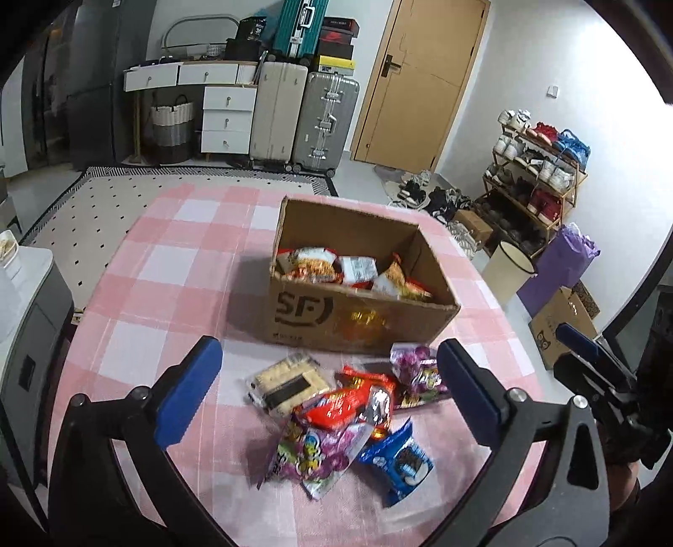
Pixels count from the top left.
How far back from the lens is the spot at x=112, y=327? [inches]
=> 10.6 inches
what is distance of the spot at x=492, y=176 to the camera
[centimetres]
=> 198.4 centimetres
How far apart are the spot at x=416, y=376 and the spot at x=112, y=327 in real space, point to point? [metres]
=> 0.425 metres
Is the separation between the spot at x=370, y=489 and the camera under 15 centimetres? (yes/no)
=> No
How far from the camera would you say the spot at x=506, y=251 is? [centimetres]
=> 143.1 centimetres
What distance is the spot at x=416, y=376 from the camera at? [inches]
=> 11.6 inches
